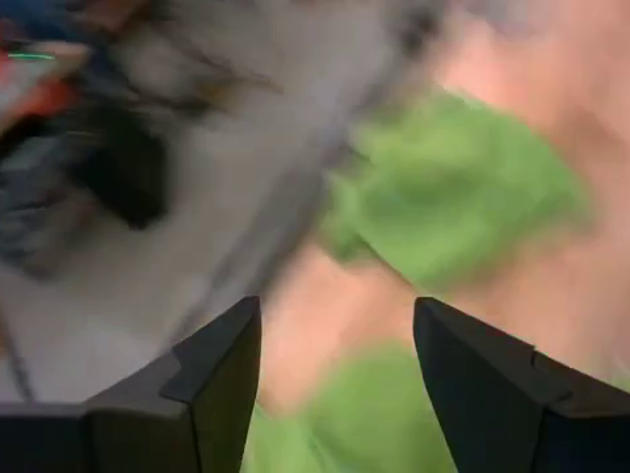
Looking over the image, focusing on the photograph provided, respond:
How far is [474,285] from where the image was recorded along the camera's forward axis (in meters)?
0.40

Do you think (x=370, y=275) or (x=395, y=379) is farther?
(x=370, y=275)

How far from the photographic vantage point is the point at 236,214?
210.4 centimetres

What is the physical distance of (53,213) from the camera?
9.852 feet

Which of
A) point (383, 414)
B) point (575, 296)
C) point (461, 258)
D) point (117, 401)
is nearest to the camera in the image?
point (117, 401)

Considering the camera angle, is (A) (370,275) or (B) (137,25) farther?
(B) (137,25)

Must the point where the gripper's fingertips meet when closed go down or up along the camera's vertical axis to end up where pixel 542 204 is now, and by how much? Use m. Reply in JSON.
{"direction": "up", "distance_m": 0.051}

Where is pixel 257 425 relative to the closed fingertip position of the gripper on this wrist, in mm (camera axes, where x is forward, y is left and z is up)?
(269, 58, -149)

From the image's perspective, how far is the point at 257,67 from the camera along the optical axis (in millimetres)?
3001

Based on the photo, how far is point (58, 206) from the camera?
302.7 centimetres

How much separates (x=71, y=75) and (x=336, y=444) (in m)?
2.81

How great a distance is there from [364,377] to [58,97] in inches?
104.60

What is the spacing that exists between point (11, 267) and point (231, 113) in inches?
65.65

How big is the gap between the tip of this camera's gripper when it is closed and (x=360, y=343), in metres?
0.33

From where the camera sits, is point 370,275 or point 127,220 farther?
point 127,220

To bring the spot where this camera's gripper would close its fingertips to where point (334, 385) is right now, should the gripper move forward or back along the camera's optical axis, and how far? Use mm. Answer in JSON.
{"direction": "forward", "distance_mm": 243}

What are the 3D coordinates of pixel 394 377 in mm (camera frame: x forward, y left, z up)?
(342, -63, -113)

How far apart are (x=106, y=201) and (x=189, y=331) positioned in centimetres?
94.4

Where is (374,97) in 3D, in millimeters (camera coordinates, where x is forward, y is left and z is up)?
(2156, -298, 696)

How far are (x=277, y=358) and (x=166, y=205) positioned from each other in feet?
7.08

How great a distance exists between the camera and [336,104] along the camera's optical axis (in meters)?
2.28

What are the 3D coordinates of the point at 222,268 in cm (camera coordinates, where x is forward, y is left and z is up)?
(190.5, 41.9, -14.5)

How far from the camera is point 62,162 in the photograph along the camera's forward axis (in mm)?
2012

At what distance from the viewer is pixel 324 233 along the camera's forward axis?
1.697 ft

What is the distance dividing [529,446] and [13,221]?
321.8 centimetres

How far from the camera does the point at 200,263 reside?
2.00 m

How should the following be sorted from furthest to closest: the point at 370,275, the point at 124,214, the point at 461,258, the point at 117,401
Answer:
the point at 124,214
the point at 370,275
the point at 461,258
the point at 117,401
